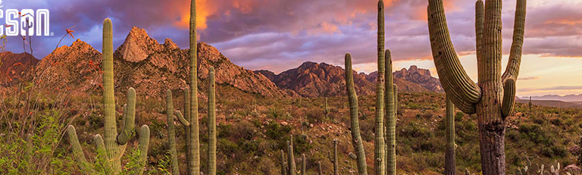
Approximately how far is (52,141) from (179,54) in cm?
5515

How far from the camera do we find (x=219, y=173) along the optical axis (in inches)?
481

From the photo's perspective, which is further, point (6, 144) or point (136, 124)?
point (136, 124)

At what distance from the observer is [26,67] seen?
6.05 m

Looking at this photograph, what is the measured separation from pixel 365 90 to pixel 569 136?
51063mm

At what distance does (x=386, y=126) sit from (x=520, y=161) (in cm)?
1085

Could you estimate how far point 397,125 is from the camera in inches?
784

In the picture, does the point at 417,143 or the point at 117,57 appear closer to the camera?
the point at 417,143

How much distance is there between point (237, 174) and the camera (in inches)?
484

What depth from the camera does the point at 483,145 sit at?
6.00 m

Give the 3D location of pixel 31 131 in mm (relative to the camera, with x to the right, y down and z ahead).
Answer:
(-4062, 700, 5599)

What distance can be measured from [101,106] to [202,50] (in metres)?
49.6

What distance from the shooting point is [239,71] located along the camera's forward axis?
6285 cm

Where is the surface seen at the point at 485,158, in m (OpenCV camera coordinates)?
(3.72, 1.36, 6.02)

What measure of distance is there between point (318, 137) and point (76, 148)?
11.6m

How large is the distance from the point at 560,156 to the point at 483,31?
1363 cm

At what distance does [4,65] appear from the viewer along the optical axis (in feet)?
20.0

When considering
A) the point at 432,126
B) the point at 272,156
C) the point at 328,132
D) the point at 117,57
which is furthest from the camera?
the point at 117,57

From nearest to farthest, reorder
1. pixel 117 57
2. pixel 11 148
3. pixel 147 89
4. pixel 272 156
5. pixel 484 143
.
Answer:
pixel 11 148 < pixel 484 143 < pixel 272 156 < pixel 147 89 < pixel 117 57

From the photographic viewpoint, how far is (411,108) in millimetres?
25259

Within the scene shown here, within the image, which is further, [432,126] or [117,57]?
[117,57]

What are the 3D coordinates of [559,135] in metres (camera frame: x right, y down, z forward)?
(15.38, 2.73, 17.70)

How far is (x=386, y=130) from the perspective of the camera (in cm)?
755
